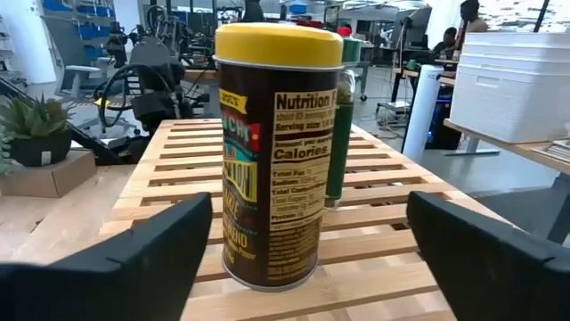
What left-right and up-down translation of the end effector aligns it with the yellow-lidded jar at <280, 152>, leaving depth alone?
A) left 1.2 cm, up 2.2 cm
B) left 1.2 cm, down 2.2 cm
A)
